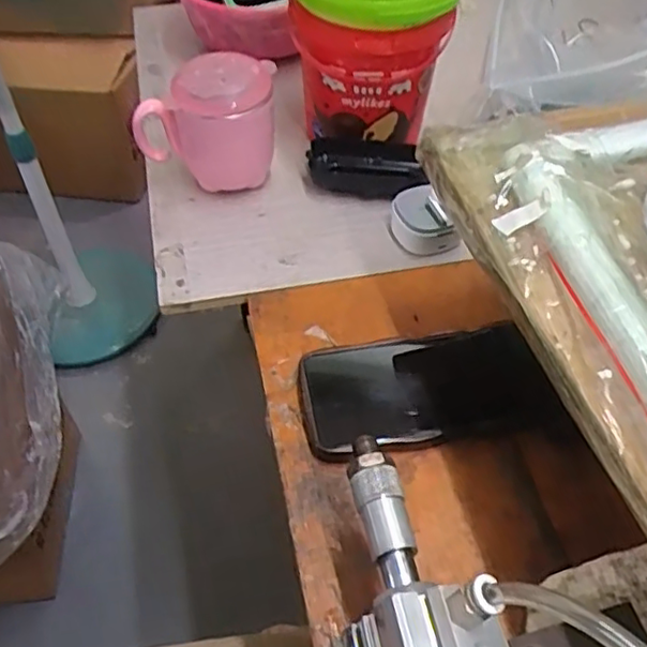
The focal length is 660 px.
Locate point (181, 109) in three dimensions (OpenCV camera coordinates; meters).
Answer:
(-0.107, -0.161, 0.498)

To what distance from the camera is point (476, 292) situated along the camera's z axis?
1.603 ft

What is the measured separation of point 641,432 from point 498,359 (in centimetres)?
18.5

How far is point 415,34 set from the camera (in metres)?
0.502

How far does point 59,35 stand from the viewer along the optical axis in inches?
54.17

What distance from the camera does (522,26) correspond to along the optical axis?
0.484 meters

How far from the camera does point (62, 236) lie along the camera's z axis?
1.367m

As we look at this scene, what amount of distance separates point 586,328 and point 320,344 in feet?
0.691

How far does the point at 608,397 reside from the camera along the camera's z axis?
26.8 centimetres

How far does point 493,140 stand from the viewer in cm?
37.7

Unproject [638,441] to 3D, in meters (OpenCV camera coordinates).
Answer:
(0.120, 0.045, 0.252)

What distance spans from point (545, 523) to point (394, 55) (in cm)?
35.1

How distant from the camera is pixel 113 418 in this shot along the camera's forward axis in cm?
126.2

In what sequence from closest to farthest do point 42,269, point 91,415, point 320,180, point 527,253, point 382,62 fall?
point 527,253
point 382,62
point 320,180
point 42,269
point 91,415

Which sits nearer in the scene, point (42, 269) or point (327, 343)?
point (327, 343)

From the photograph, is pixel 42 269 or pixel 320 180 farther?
pixel 42 269

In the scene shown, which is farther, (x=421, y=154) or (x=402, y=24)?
(x=402, y=24)

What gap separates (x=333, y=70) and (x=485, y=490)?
1.108ft

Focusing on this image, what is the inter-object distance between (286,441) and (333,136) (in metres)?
0.292

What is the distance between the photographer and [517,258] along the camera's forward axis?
12.81 inches

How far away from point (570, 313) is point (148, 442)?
1075 millimetres

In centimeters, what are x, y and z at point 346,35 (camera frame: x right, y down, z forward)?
(1.7, -21.5, 49.5)

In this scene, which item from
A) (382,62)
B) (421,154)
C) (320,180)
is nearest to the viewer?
(421,154)
